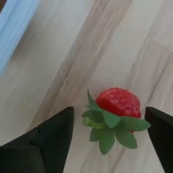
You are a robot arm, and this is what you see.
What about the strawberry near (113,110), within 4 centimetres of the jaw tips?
yes

